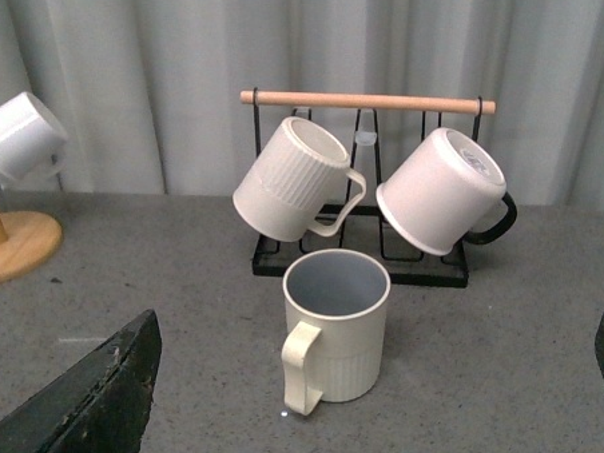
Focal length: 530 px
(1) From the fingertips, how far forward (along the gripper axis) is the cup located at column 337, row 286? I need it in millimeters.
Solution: 286 millimetres.
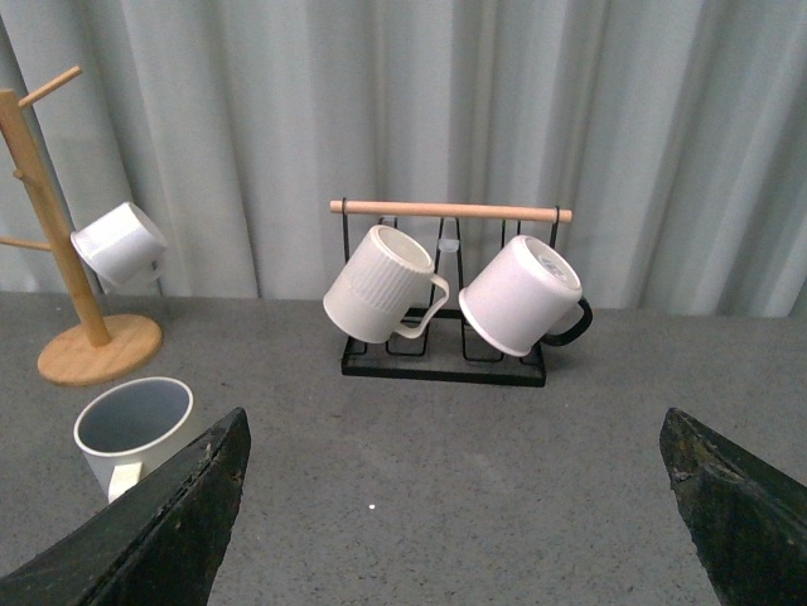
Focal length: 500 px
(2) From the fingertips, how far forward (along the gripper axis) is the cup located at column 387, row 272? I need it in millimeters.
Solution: 351 millimetres.
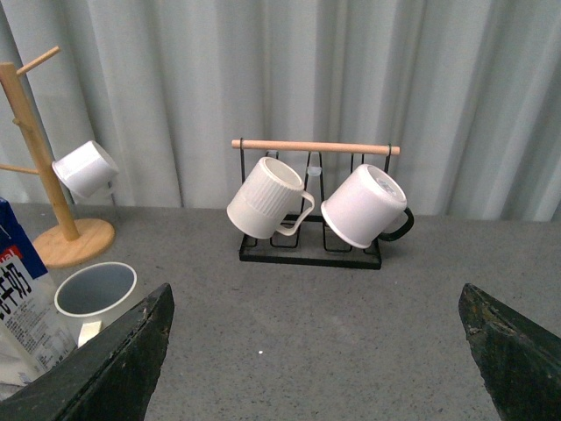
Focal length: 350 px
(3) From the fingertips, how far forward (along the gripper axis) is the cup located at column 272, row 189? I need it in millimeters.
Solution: 351 millimetres.
